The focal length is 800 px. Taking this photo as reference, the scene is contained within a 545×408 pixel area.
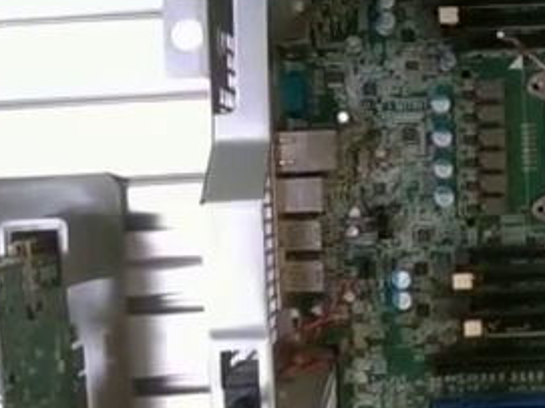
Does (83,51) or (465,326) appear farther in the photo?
(83,51)

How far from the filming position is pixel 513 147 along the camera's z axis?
34.4cm

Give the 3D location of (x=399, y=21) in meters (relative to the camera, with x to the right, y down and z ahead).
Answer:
(0.057, -0.082, 0.351)

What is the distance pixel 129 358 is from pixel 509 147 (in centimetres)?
20.5

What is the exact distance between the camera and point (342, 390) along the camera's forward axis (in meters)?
0.358

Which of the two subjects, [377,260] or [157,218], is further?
[157,218]

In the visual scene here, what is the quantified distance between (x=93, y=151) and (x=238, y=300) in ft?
0.673

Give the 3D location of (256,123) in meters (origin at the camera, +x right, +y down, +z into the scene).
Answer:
(-0.004, -0.022, 0.226)

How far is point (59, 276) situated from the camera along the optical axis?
357 mm

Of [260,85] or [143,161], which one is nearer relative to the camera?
[260,85]

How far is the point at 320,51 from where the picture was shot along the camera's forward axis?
357 millimetres

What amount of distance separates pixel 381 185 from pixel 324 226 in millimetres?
31

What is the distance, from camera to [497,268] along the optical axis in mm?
340

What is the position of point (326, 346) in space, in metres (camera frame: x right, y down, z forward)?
(0.025, 0.063, 0.354)

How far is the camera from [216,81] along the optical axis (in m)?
0.228

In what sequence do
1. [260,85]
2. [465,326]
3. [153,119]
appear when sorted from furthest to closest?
1. [153,119]
2. [465,326]
3. [260,85]

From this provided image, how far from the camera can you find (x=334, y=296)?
357 mm

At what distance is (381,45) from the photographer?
0.353m

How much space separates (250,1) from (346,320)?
17.4 cm

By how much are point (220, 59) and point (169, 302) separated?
0.188m

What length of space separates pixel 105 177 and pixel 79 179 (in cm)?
1.2

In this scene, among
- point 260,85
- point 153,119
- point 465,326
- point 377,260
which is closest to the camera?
point 260,85

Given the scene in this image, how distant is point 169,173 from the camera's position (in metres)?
0.390
